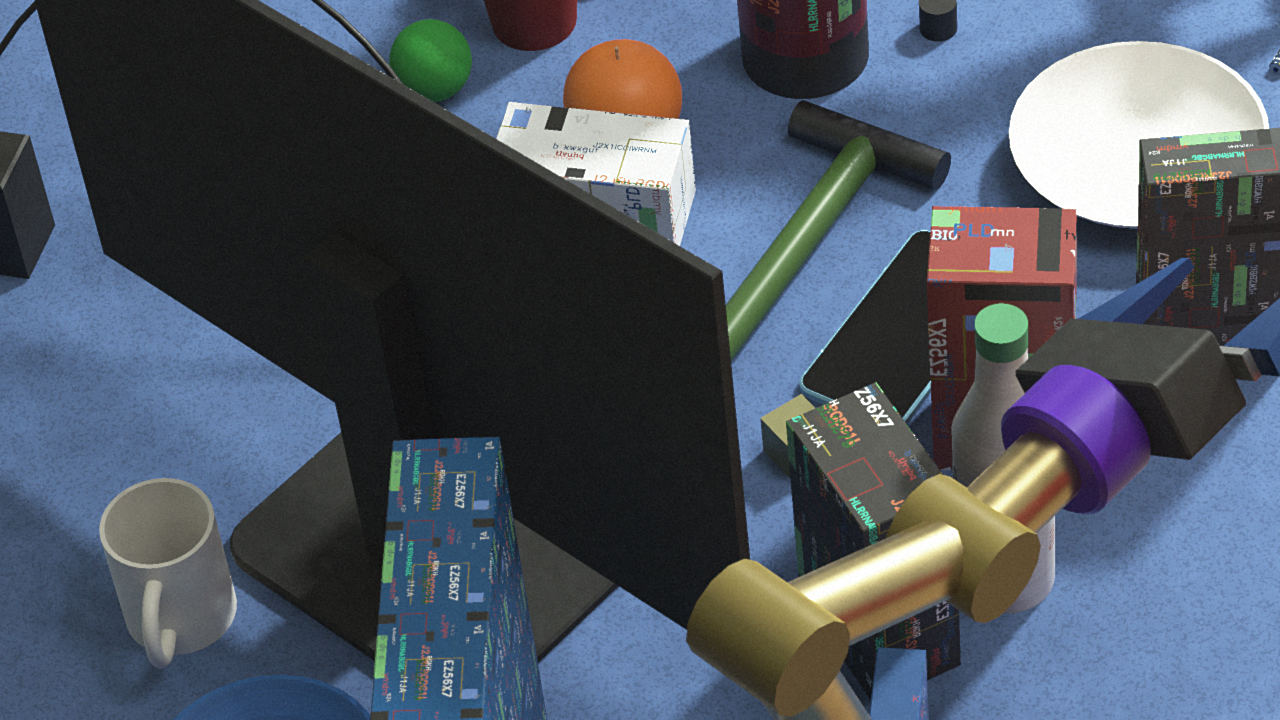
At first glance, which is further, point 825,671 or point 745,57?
point 745,57

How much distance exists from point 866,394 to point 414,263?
0.279 m

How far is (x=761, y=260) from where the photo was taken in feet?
8.243

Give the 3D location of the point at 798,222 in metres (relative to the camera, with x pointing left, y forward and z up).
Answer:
(-0.104, 2.529, 0.090)

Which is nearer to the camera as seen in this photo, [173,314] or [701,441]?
[701,441]

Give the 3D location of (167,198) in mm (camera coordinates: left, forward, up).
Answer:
(286, 2336, 98)

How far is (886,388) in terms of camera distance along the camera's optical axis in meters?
2.452

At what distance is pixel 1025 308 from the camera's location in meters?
2.292

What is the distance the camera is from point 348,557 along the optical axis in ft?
7.856

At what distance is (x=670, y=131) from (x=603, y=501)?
16.36 inches

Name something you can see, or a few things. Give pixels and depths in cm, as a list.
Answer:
- monitor [411, 306]: 220.1 cm
- bowl [1108, 115]: 259.9 cm

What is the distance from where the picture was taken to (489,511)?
6.683 feet

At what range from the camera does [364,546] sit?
94.46 inches

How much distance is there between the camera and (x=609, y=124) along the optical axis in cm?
254.2

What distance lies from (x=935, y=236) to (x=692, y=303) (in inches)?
14.34

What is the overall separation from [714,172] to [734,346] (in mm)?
174

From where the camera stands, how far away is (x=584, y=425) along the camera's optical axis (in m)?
2.146

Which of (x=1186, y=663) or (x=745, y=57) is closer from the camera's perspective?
(x=1186, y=663)
